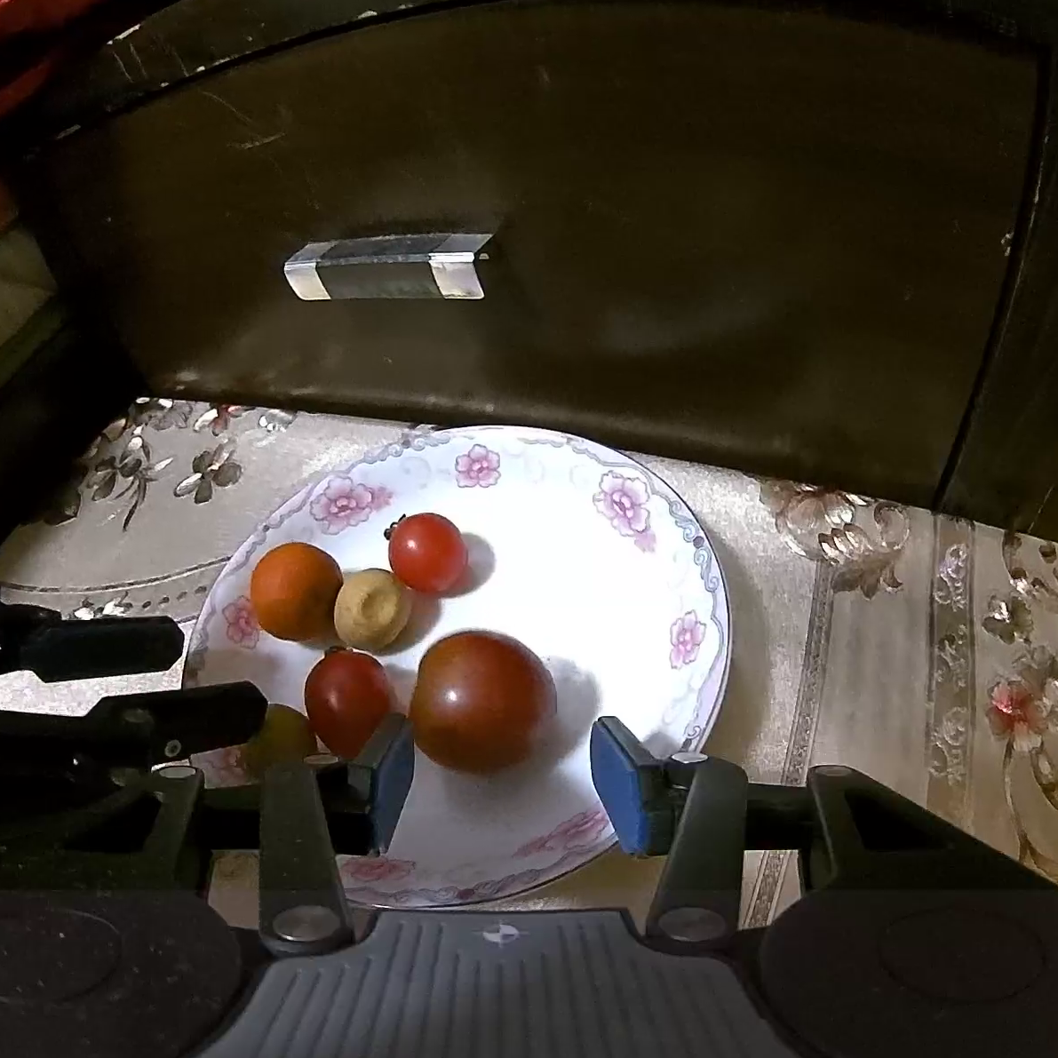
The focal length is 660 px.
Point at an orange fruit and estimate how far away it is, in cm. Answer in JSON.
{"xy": [294, 590], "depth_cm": 21.2}
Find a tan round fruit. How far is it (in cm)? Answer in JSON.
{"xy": [372, 608], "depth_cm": 21.7}
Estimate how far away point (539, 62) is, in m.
0.158
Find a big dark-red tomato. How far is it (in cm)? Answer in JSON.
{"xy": [483, 701], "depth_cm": 17.0}
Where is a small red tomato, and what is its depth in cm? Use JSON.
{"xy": [427, 552], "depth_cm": 22.8}
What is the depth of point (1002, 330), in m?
0.158
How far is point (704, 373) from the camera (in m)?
0.228
